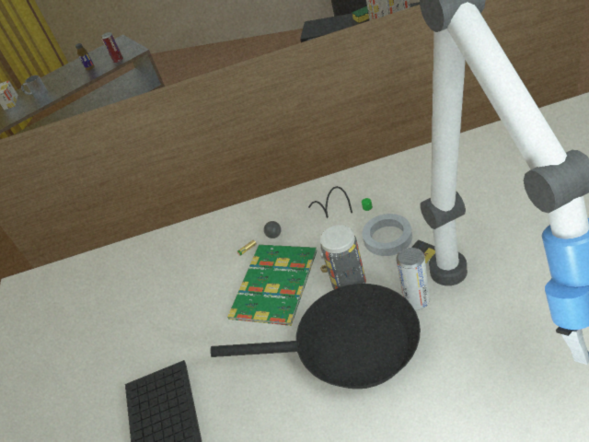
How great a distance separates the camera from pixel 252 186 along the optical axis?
1.782 metres

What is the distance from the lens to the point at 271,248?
4.650ft

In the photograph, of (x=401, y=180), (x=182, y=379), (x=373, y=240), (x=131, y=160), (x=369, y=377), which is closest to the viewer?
(x=369, y=377)

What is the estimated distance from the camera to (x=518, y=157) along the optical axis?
1.459m

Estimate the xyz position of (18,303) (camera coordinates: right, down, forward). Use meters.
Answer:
(-0.695, 0.208, 1.503)

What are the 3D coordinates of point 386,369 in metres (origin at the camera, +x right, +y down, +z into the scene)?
(0.171, 0.278, 1.118)

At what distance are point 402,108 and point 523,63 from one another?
35.8 centimetres

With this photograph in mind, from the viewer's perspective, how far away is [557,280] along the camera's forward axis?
0.782 meters

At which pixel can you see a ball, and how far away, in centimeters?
(272,229), 142.5 centimeters

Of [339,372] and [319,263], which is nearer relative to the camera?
[339,372]

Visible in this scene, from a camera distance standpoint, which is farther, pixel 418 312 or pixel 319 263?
pixel 319 263

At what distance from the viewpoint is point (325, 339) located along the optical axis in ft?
3.937

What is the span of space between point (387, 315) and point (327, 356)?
5.91 inches

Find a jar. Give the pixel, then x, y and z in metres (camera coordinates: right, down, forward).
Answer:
[341, 256], at (0.094, 0.070, 1.182)

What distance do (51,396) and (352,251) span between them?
0.705m

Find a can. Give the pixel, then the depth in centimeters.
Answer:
[413,277], 113.3 centimeters

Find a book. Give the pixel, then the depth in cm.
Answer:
(273, 284), 133.0 cm

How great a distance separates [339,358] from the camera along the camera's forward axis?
1160 millimetres

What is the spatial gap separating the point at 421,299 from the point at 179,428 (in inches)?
20.63

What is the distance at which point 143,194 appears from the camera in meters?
1.725

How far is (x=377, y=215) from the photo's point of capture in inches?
54.77
